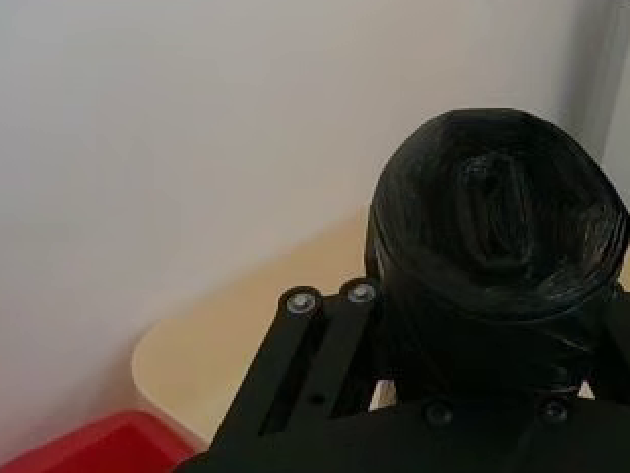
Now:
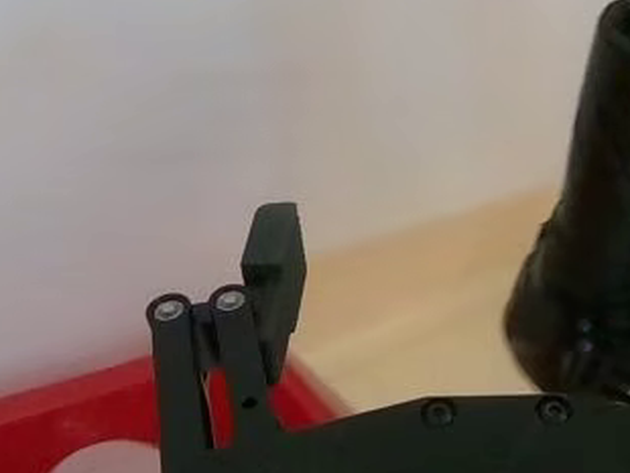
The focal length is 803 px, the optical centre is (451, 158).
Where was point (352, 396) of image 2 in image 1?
hidden
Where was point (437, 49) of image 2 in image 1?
[274, 72]
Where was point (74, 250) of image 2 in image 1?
out of view
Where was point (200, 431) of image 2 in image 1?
on the gripper
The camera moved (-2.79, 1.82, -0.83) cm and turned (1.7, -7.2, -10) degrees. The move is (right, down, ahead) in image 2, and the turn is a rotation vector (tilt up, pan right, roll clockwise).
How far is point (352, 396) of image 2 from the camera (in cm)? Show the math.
Same point in image 1: hidden, so can't triangulate
Estimated depth ~ 53.3 cm
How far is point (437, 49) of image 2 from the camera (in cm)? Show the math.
Same point in image 1: (274, 72)
Lens distortion: small
With the camera's turn undone = (274, 72) rotated by (-1.7, 7.2, 10) degrees = (392, 77)
Disparity in x = 392 - 437 = -45 px
Pixels from centre = 392 - 451 = -59 px
Depth = (focal length * move right - pixels from centre * move ahead) / disparity = (803 * (-2.79) - (-59) * (-0.83)) / (-45) = (-2240.37 - 48.97) / (-45) = -2289.34 / (-45) = 50.9 cm
